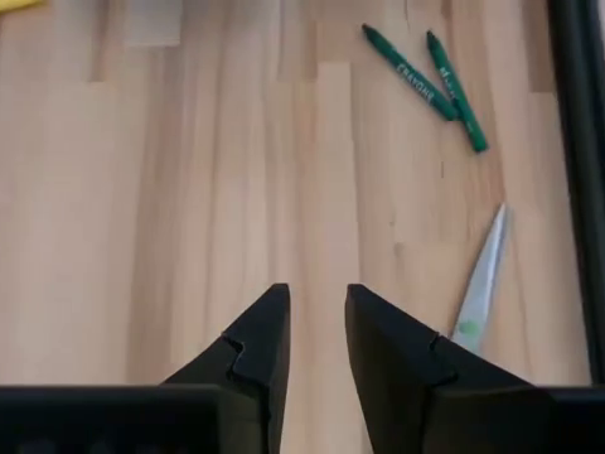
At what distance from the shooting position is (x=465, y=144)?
267 mm

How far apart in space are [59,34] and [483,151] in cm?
30.6

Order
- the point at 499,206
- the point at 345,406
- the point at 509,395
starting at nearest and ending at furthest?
1. the point at 509,395
2. the point at 345,406
3. the point at 499,206

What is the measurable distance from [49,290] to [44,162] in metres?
0.088

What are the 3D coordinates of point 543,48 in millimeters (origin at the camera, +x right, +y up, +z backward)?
(160, 118, -278)

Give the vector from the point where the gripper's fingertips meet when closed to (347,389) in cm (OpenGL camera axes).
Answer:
(2.1, -7.6, -13.1)

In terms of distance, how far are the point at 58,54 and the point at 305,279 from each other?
0.780 ft

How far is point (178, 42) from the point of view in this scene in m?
0.284

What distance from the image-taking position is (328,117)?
272mm

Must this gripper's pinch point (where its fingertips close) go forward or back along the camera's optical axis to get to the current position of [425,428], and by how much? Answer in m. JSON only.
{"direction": "back", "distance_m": 0.044}

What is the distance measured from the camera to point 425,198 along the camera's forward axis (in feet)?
0.855

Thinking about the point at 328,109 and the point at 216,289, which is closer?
the point at 216,289

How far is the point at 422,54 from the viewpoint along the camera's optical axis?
0.914 feet

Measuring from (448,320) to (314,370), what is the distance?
8.5cm

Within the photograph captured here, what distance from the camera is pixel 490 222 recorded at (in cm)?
25.7

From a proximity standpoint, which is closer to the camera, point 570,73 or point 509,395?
point 509,395

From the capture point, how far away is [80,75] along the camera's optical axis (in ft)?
0.922

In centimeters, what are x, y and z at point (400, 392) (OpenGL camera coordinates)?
(1.7, -3.0, -7.4)

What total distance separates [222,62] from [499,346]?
25.3cm

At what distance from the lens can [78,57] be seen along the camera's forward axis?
0.283 metres

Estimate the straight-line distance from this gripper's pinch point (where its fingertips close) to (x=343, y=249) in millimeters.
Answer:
148

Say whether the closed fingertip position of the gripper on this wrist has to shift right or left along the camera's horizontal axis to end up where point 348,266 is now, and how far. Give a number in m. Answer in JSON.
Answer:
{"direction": "right", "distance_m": 0.023}

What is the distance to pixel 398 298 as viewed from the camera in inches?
9.83

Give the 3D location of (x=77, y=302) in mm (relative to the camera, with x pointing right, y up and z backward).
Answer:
(-143, -48, -252)

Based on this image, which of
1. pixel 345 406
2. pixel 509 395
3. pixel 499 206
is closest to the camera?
pixel 509 395

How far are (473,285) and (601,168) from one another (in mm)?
102
